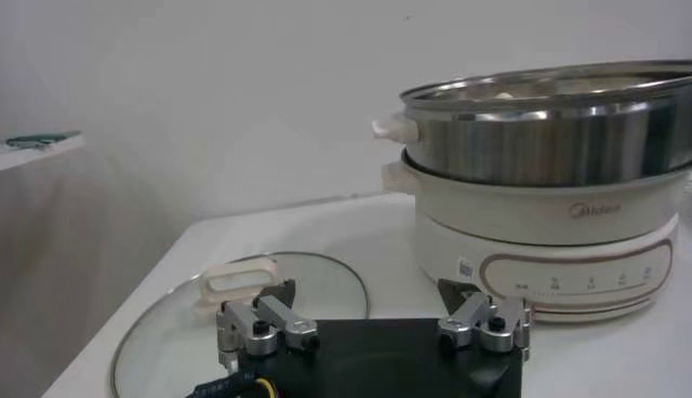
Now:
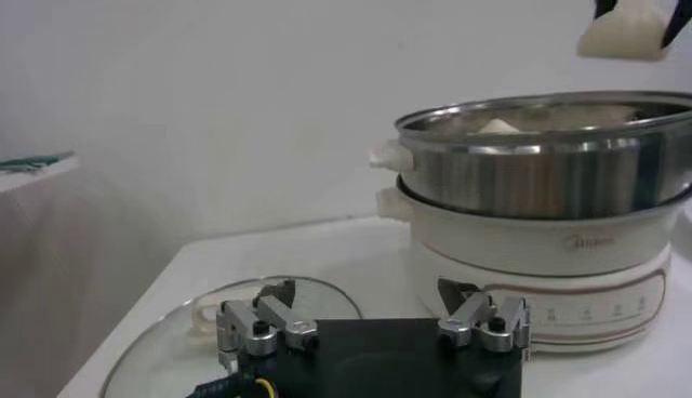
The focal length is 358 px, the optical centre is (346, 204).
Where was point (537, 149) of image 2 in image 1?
[544, 115]
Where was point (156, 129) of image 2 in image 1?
[160, 107]
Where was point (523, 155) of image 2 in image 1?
[530, 121]
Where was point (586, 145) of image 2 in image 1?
[594, 109]
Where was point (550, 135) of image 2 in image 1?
[558, 99]
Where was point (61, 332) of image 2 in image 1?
[73, 309]
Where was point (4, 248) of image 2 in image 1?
[16, 226]
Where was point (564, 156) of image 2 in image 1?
[572, 121]
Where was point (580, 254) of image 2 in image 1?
[586, 222]
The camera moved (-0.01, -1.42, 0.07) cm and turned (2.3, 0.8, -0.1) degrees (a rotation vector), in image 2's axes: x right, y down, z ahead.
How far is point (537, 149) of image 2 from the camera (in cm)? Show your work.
Same point in image 1: (544, 115)
Lens distortion: small
Corrected for the turn = (544, 115) rotated by (-2.3, -0.8, 0.1) degrees = (536, 131)
Disparity in y = 131 − 149 = -18 px
Pixels from centre = 131 − 204 = -73 px
Depth = (focal length × move down − pixels from centre × move ahead) ÷ disparity = (358 × (-1.42) − (-73) × 0.07) ÷ (-18) = (-508.36 − (-5.11)) ÷ (-18) = -503.25 ÷ (-18) = 28.0 cm
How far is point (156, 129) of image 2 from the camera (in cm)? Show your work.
Same point in image 1: (160, 107)
Lens distortion: small
Corrected for the turn = (160, 107) rotated by (-2.3, -0.8, 0.1) degrees = (156, 121)
Disparity in y = 121 − 129 = -8 px, too small to triangulate
Depth by eye ≈ 67.0 cm
